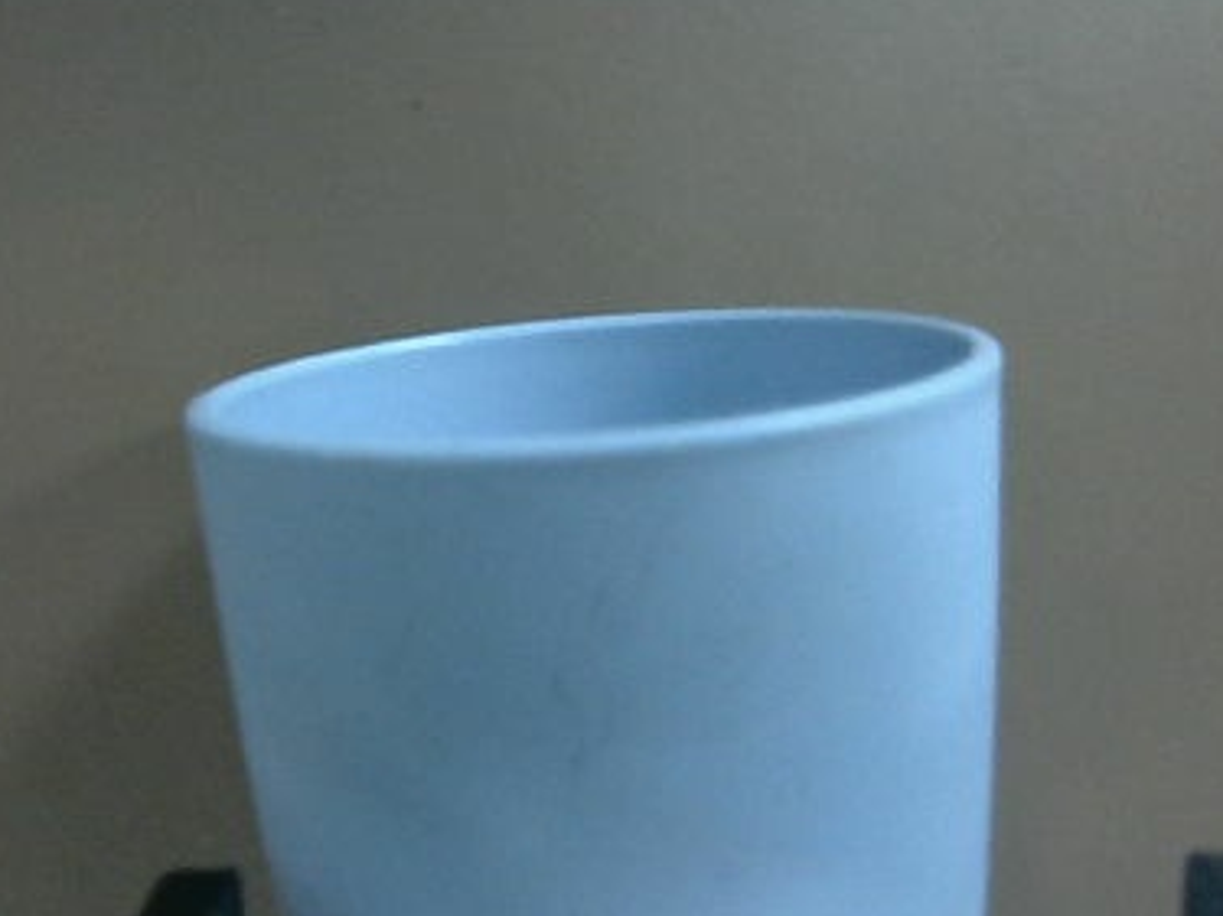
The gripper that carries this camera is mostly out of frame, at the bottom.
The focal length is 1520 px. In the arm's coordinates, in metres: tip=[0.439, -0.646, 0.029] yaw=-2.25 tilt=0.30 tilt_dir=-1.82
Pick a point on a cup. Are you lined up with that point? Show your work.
Cup: at (608, 607)
Where the gripper would land: (703, 895)
Gap right in the image ≈ -0.019 m
Gap up in the image ≈ 0.036 m
Image right, in the arm's axes = (cos(yaw), sin(yaw)) = (cos(-2.25), sin(-2.25)) = (-0.628, -0.778)
Image up, in the arm's axes = (-sin(yaw), cos(yaw)) = (0.778, -0.628)
Move = gap right × image right + gap up × image up = -0.019 × (-0.628, -0.778) + 0.036 × (0.778, -0.628) = (0.040, -0.008) m
Target = tip + move = (0.439, -0.646) + (0.040, -0.008) = (0.479, -0.654) m
Distance to move = √(0.040² + (-0.008)²) = 0.041 m
Lined up (within 0.02 m)? 0.041 ≥ 0.02, so no
